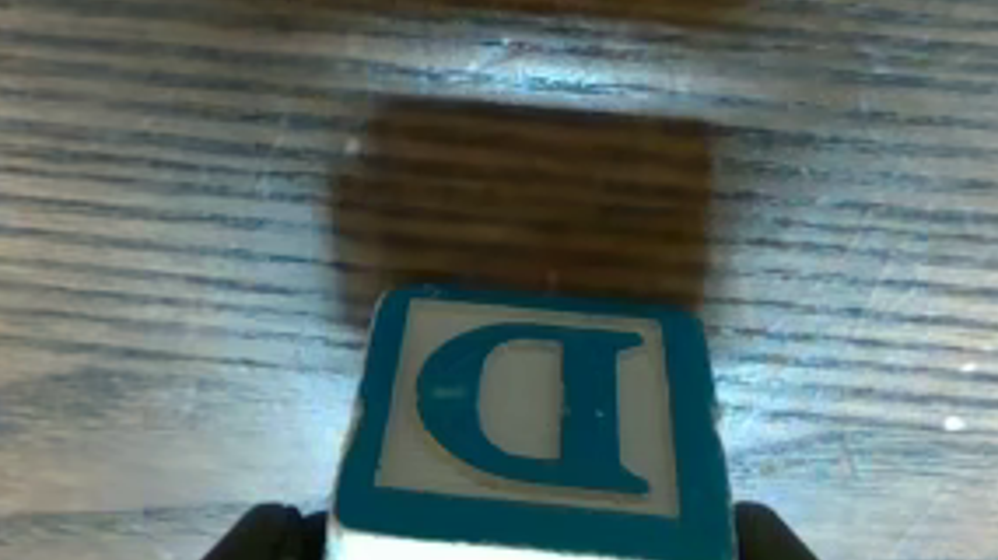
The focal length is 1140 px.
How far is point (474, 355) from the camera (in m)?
0.096
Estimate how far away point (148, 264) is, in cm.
10.7
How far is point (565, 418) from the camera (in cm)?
9.0
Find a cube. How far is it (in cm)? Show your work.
Position in the image: (530, 544)
Edge pixels: (332, 526), (733, 559)
Size in pixels = sqrt((733 - 332)^2 + (559 - 526)^2) = 402 px
Actual size ≈ 2.8 cm
Depth = focal length * actual size / size in pixels = 1140 * 2.8 / 402 = 7.9 cm
